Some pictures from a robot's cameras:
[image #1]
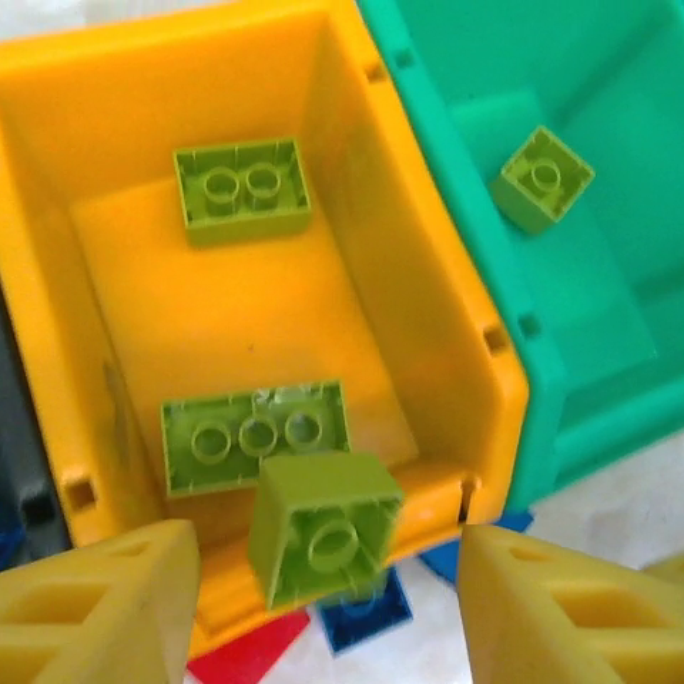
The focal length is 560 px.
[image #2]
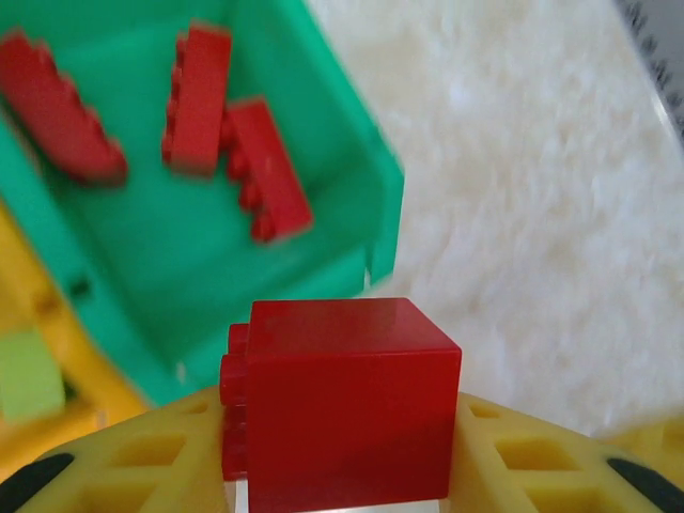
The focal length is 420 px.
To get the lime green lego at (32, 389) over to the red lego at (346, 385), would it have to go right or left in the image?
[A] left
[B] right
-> [B]
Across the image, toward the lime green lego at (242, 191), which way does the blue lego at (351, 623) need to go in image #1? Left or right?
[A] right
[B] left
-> [B]
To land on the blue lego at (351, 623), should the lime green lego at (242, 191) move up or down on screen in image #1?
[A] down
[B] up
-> [A]
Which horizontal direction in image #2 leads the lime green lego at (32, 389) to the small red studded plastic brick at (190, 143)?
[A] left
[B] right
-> [B]
